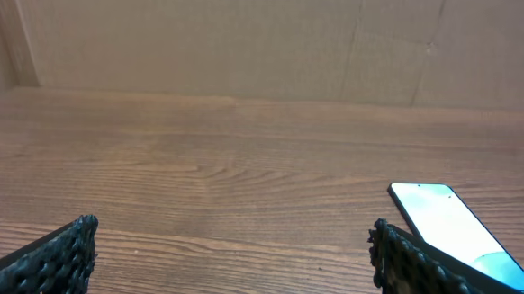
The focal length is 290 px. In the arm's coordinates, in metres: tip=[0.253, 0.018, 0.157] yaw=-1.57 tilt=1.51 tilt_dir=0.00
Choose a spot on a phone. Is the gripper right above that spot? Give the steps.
Phone: pixel (443, 222)
Spot straight below the gripper: below the image
Gap right in the image: about 0.227 m
Gap up in the image: about 0.157 m
Image right, in the arm's axes = (cos(yaw), sin(yaw)) = (cos(-1.57), sin(-1.57)) = (0.001, -1.000)
Image up, in the arm's axes = (-sin(yaw), cos(yaw)) = (1.000, 0.001)
Move = gap right * image right + gap up * image up = 0.227 * (0.001, -1.000) + 0.157 * (1.000, 0.001) = (0.157, -0.227) m
Goal = tip + move = (0.253, 0.018) + (0.157, -0.227) = (0.410, -0.209) m
Distance to move = sqrt(0.157^2 + (-0.227)^2) = 0.276 m
Lined up (within 0.02 m)? 0.276 >= 0.02, so no
